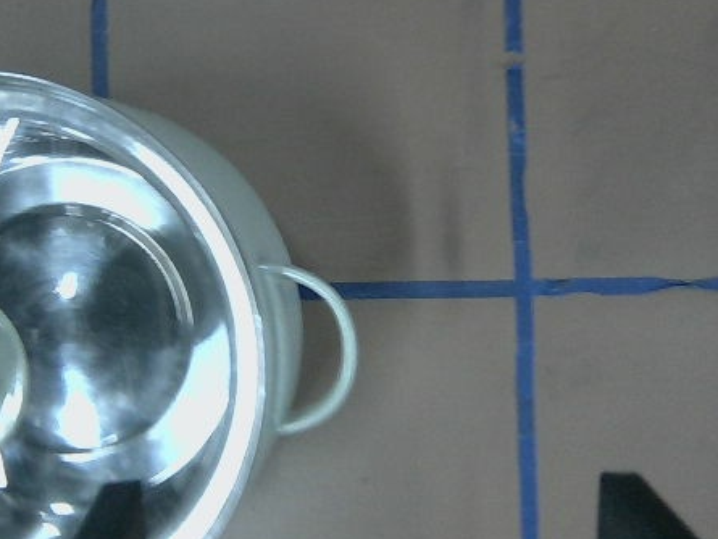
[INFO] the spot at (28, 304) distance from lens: 15.6 inches
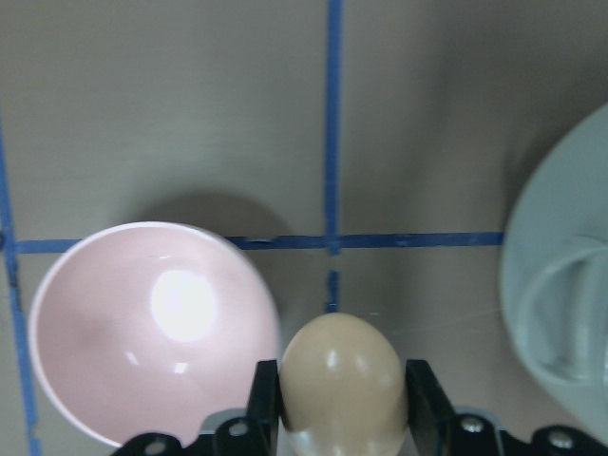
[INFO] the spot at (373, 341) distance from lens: 5.7 inches
